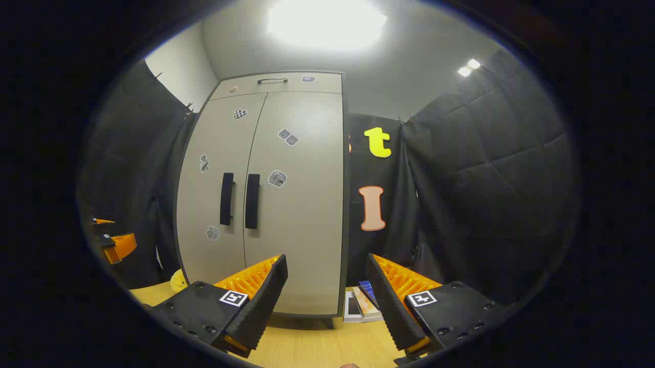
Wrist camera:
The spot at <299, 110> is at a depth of 44.0 cm.
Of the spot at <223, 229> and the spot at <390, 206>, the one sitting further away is the spot at <390, 206>.
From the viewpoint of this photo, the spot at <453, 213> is 60.8 cm away.
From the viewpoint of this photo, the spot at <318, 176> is 40.9 cm away.
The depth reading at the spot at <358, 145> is 126.4 cm.
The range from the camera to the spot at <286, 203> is 39.0 cm.
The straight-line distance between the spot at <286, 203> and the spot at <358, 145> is 103.3 cm.
